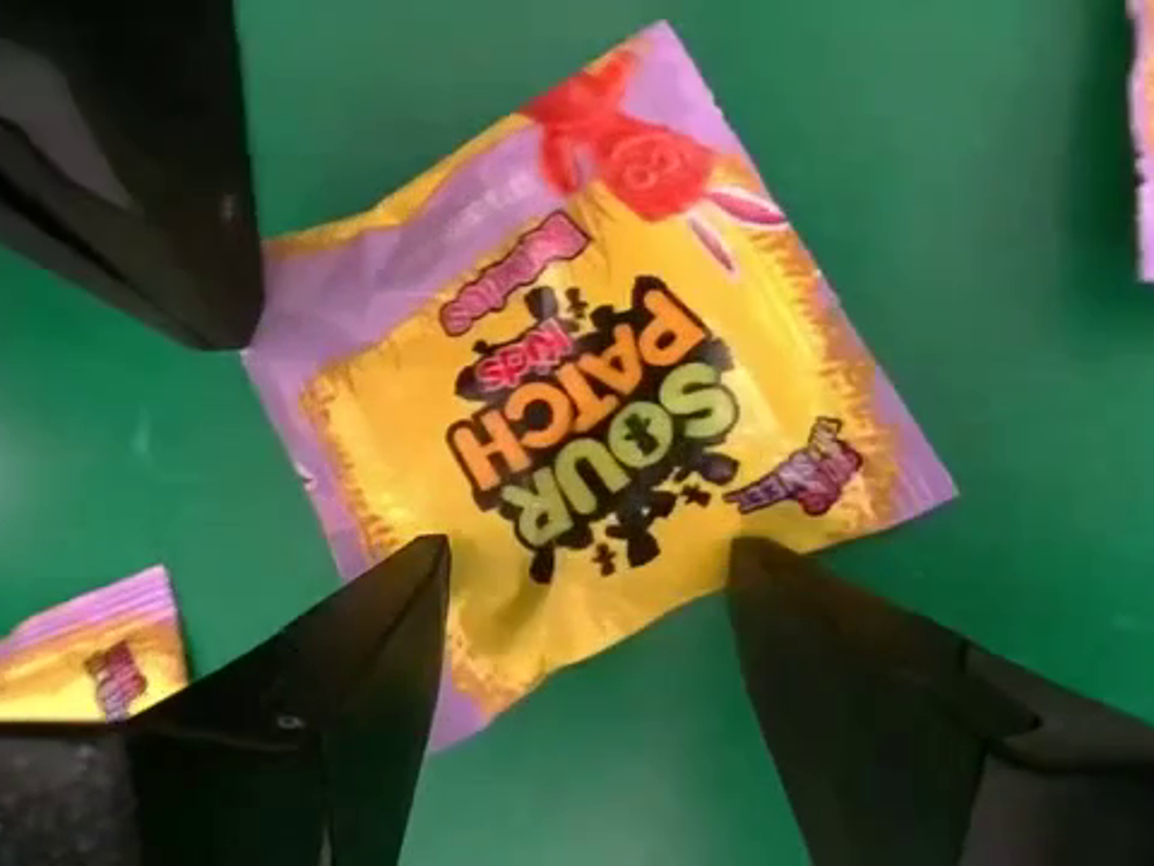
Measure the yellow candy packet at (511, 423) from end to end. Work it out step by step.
Real size ≈ 8.0 cm
Edges: (326, 527), (809, 257)
Size in pixels = √((809 - 326)² + (527 - 257)²) = 553 px
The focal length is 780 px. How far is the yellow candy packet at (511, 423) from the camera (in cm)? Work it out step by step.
Distance from the camera = focal length · real size / size in pixels = 780 · 8.0 / 553 = 11.3 cm
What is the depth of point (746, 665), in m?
0.10
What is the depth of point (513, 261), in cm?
11.3
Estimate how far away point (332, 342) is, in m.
0.12
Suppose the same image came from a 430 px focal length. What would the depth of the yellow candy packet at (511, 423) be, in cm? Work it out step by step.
Distance from the camera = focal length · real size / size in pixels = 430 · 8.0 / 553 = 6.2 cm
